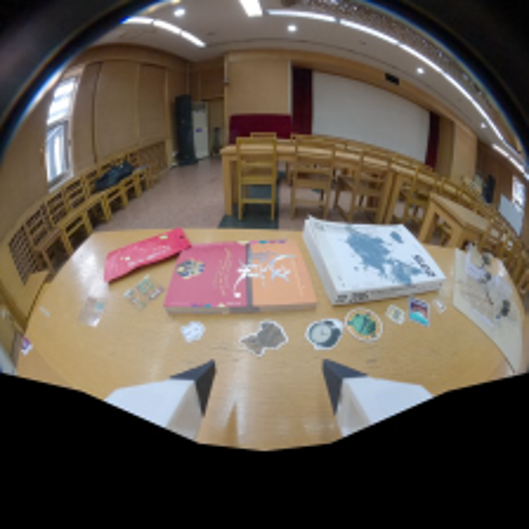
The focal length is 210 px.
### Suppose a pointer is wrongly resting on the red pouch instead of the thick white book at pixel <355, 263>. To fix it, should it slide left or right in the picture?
Right.

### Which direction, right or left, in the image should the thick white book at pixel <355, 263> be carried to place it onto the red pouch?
Left.

